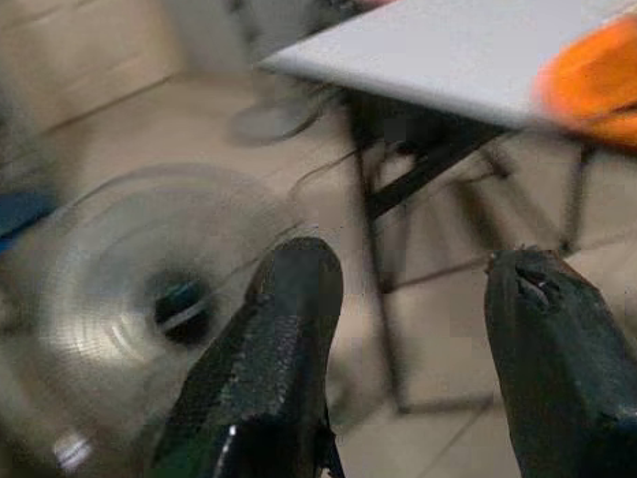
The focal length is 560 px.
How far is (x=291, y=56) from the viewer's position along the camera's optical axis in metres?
0.642

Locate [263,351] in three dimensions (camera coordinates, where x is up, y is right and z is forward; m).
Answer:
(-0.013, -0.006, 0.066)

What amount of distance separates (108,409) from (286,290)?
32.41 inches

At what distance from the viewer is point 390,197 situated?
0.760 m

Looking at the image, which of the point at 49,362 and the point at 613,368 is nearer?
the point at 613,368

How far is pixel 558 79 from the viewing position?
38.4cm

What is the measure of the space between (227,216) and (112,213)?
16.0 centimetres

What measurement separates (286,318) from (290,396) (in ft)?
0.038

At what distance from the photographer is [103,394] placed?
806 mm

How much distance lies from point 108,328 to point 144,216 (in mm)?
164

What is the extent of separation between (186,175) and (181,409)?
2.662ft

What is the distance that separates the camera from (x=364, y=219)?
0.747m

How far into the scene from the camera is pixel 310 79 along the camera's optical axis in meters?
0.593

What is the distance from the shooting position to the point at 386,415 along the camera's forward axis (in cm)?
97.6

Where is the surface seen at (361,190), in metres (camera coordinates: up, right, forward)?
(0.063, 0.058, 0.736)

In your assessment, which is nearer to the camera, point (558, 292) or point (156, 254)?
point (558, 292)

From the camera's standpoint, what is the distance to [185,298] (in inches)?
32.14

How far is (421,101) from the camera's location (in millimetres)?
453

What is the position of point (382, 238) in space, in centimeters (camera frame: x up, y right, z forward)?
(0.0, 8.9, 76.6)

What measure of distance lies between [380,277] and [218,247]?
0.252 m

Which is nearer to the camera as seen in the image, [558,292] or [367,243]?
[558,292]
